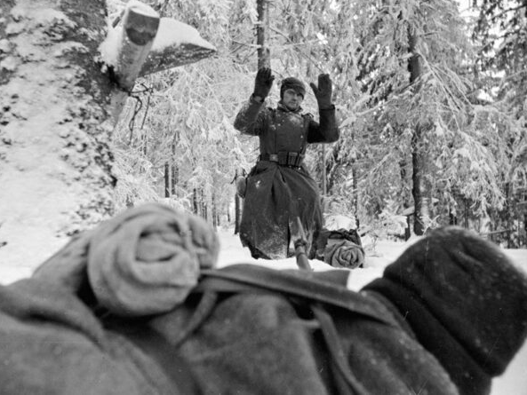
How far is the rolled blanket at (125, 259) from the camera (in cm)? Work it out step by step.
Endpoints: (40, 265), (215, 265)
Actual span ≈ 36.1 cm
Span in pixels = 215 − 40 = 175 px
Focal length ≈ 440 px
Depth = focal length × actual span ÷ span in pixels = 440 × 36.1 ÷ 175 = 90.8 cm
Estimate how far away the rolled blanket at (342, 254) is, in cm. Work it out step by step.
Endpoints: (324, 254), (364, 254)
Actual span ≈ 38.3 cm
Span in pixels = 364 − 324 = 40 px
Depth = focal length × actual span ÷ span in pixels = 440 × 38.3 ÷ 40 = 421.3 cm
